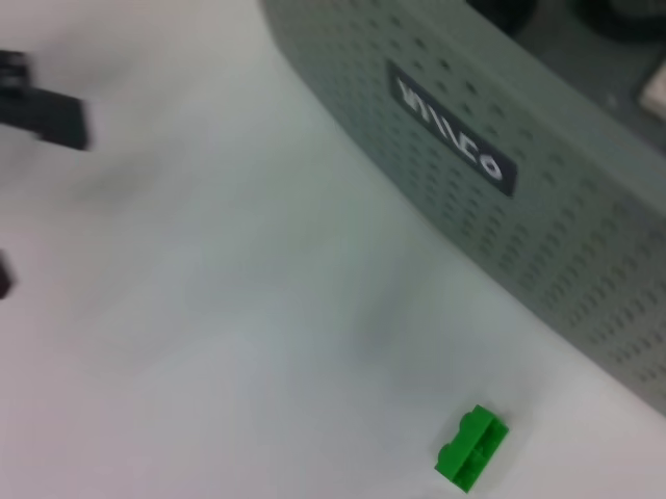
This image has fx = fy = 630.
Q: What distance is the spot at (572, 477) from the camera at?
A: ~10.3 inches
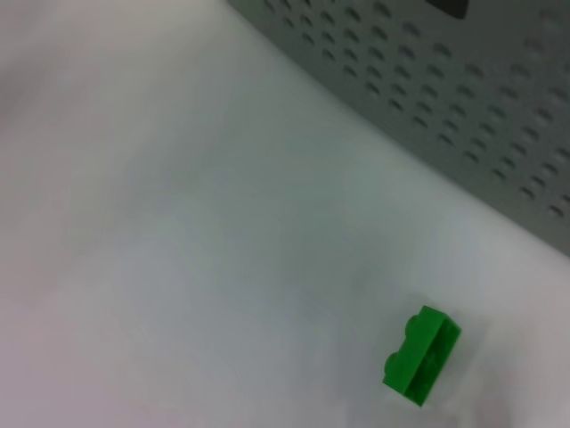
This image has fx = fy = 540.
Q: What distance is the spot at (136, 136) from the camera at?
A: ~9.6 inches
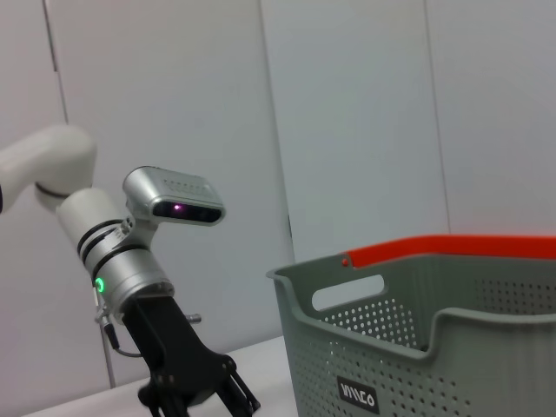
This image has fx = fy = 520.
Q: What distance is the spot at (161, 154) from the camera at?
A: ~36.3 inches
